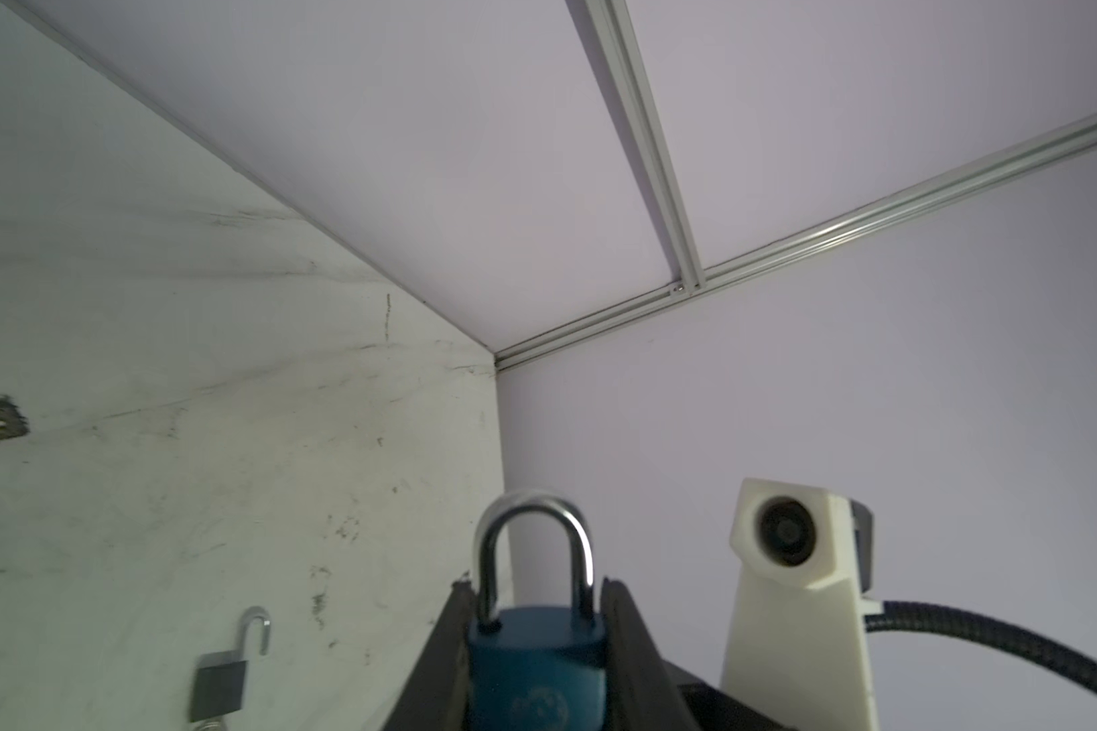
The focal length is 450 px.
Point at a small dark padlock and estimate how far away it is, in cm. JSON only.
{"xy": [220, 676], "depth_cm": 31.4}
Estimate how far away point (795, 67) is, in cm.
46.5
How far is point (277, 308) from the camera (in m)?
0.456
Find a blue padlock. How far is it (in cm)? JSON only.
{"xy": [537, 648], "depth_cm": 7.2}
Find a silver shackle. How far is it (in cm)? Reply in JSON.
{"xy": [515, 503], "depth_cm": 9.6}
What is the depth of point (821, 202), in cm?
64.9
